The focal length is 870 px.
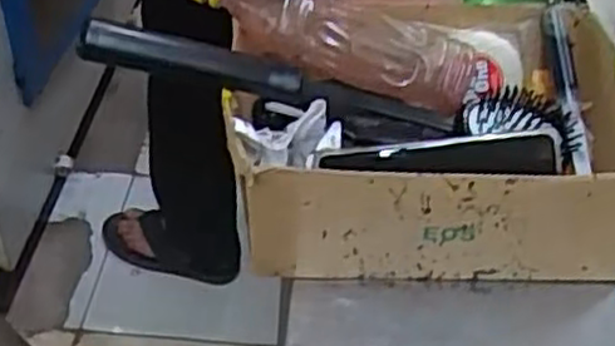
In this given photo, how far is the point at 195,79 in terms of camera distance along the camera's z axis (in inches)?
23.59

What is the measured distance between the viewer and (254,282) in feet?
4.690

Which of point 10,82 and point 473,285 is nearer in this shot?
point 473,285

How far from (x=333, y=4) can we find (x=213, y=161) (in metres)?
0.736

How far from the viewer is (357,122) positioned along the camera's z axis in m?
0.611

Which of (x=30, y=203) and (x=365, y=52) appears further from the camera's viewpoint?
(x=30, y=203)

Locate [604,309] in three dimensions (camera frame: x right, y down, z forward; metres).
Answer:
(0.207, 0.095, 0.612)

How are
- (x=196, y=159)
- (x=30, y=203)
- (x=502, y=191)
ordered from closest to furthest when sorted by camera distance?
(x=502, y=191)
(x=196, y=159)
(x=30, y=203)

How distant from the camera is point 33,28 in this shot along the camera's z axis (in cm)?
140.4

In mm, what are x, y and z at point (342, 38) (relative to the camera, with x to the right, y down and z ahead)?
(25, -97, 630)

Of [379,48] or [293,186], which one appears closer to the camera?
[293,186]

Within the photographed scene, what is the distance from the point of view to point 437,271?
0.603 meters

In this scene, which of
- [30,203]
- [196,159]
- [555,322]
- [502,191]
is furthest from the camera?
[30,203]

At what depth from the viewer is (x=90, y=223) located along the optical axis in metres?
1.599

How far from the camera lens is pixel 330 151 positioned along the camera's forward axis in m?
0.607

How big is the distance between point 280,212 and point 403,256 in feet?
0.298

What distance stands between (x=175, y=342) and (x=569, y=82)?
97.5 cm

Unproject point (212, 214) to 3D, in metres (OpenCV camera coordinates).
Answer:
(-0.155, 0.069, 1.428)

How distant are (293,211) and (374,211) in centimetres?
5.2

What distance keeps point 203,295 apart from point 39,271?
1.082ft

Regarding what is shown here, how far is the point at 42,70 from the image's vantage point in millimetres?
1401

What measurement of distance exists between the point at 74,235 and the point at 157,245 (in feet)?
0.596

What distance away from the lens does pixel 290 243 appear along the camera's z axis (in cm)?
58.6
